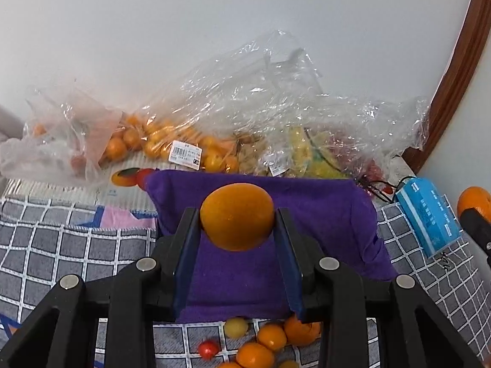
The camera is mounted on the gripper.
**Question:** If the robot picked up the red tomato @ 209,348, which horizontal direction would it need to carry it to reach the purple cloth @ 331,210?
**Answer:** right

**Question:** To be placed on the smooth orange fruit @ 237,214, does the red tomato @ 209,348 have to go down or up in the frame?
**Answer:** up

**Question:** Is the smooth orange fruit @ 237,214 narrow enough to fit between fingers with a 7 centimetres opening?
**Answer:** yes

